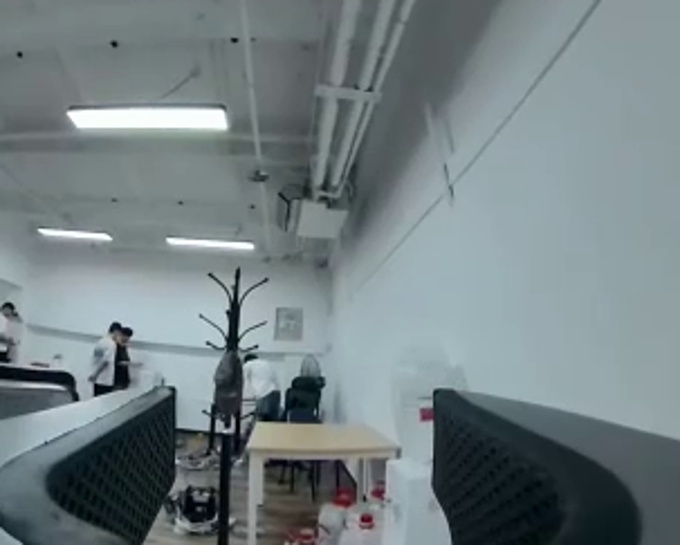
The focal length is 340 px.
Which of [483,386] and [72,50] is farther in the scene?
[72,50]

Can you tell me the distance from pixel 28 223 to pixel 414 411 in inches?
258.06

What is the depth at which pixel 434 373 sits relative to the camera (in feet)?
4.923

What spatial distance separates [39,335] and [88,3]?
17.389ft

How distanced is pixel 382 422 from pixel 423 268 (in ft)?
4.478

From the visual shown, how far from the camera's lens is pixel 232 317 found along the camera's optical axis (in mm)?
1583

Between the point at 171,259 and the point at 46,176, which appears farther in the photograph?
the point at 171,259

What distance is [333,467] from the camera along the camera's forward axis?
3.632 meters

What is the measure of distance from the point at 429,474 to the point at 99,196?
498.4 cm

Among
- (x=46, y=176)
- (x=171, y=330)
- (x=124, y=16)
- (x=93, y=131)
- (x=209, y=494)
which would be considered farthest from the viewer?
(x=171, y=330)

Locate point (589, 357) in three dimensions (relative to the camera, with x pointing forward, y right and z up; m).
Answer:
(0.838, 0.688, -0.252)

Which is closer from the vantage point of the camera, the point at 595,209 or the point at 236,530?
the point at 595,209

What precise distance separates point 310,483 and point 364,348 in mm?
1454

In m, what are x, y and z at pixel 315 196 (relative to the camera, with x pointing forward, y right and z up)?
(3.219, -0.237, 0.741)

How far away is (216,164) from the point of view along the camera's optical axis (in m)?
3.537

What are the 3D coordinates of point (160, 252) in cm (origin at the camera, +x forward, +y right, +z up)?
(526.6, -304.1, 28.6)

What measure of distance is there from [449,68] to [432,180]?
65.1cm

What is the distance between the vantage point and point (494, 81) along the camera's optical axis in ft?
4.115

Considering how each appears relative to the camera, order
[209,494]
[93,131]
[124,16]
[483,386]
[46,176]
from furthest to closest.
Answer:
1. [46,176]
2. [93,131]
3. [209,494]
4. [124,16]
5. [483,386]

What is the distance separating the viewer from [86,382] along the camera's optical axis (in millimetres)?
4503

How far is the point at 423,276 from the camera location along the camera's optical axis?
6.738 ft

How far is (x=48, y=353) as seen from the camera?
14.628 ft

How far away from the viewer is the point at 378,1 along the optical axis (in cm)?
136.5
